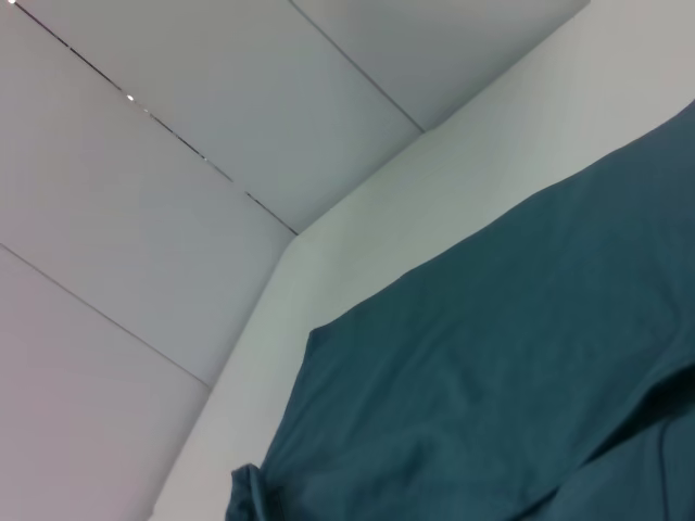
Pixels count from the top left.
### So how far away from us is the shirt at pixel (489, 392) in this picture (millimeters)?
476 mm from the camera.

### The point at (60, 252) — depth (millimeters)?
992 mm, roughly.

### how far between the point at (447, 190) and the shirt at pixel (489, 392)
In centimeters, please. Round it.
~39 cm

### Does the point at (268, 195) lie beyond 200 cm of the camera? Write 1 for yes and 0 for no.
0

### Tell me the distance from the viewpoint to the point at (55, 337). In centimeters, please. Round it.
About 94 cm from the camera.

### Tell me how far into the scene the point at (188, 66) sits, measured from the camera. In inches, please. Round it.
The point at (188, 66) sits about 43 in away.

